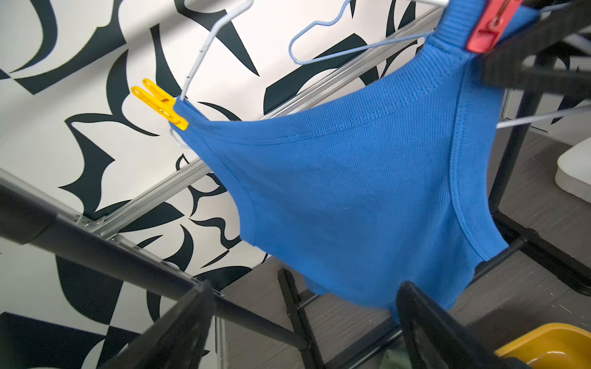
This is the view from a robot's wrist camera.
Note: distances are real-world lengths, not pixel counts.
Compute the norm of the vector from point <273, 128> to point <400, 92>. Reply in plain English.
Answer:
The vector from point <273, 128> to point <400, 92> has a length of 10.9 centimetres.
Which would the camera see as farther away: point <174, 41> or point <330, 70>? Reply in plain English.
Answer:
As for point <174, 41> and point <330, 70>, the farther away is point <330, 70>.
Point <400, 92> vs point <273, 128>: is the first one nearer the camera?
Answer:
Yes
